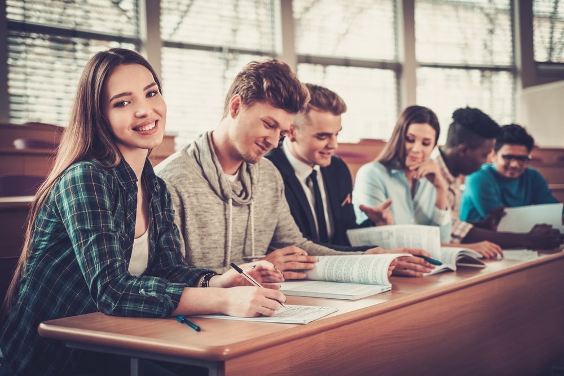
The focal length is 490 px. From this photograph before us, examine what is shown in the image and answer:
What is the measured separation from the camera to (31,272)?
1028 mm

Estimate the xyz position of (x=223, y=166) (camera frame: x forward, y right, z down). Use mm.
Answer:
(1639, -197, -74)

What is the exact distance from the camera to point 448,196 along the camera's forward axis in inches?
100

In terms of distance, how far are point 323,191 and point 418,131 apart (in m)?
0.56

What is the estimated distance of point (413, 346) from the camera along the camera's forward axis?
3.74 feet

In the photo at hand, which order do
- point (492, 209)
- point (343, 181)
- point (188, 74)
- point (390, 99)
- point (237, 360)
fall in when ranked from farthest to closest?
point (390, 99) > point (188, 74) > point (492, 209) > point (343, 181) > point (237, 360)

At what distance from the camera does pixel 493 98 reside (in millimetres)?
7715

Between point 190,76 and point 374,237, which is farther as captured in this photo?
point 190,76

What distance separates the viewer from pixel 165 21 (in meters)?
5.96

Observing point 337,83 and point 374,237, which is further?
point 337,83

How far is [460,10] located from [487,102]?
1.48 m

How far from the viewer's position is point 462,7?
297 inches

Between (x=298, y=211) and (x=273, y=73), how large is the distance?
58cm

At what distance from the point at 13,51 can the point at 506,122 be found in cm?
703

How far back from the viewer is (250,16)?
21.1 ft

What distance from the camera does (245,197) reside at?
5.29 feet

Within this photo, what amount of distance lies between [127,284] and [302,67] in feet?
20.1

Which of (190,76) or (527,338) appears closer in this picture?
(527,338)

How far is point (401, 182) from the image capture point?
2.29m

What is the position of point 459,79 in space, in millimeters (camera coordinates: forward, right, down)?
(7520, 2752, -1675)

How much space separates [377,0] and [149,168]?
22.0ft

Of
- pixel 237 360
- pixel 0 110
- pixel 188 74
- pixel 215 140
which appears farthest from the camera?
pixel 188 74

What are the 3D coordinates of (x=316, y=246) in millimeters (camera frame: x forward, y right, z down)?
(1729, 121, 207)
